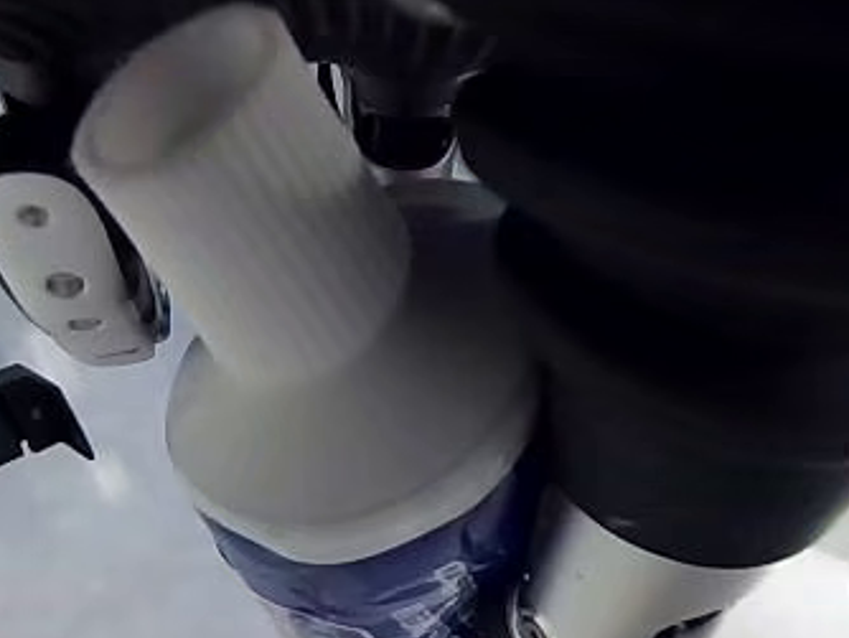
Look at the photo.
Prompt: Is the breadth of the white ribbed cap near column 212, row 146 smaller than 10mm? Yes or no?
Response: No

